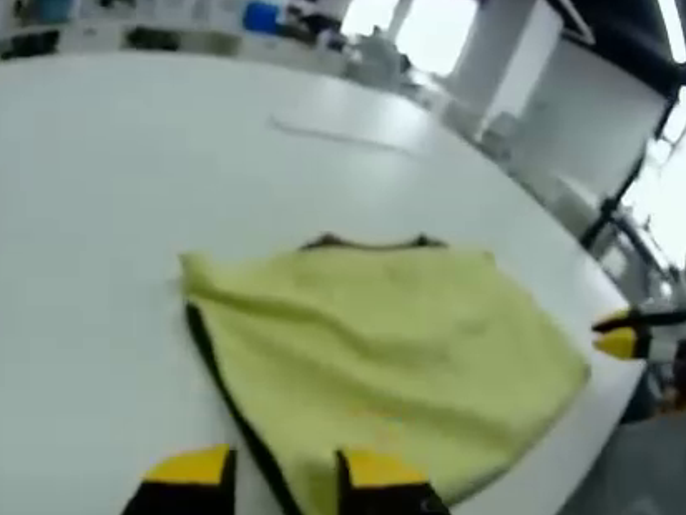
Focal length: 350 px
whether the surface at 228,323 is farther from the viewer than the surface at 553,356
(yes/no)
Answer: no
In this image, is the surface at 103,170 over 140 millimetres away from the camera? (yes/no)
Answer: yes
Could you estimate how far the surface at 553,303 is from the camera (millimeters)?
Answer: 432 millimetres
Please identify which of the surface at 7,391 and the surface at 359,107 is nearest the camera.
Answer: the surface at 7,391
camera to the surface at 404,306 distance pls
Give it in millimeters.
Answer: 281 millimetres
